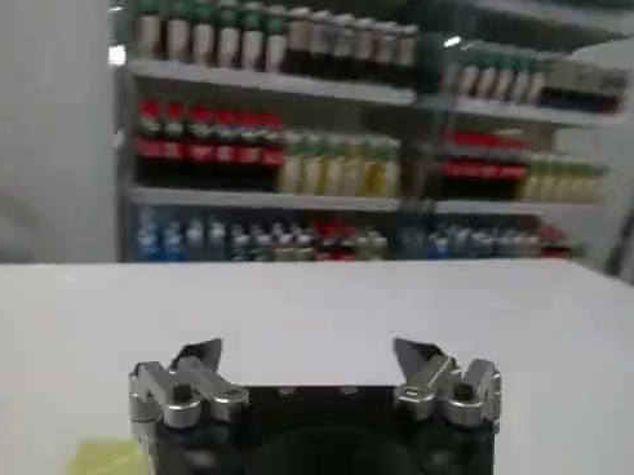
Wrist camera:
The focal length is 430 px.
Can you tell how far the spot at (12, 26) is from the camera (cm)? 144.9 centimeters.
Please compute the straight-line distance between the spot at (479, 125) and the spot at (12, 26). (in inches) 74.7 inches.
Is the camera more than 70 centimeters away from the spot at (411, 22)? Yep.
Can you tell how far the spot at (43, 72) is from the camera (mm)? 1519 millimeters.
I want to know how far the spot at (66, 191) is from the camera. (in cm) 166.8 centimeters.
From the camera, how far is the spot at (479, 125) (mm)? 1946 millimeters.
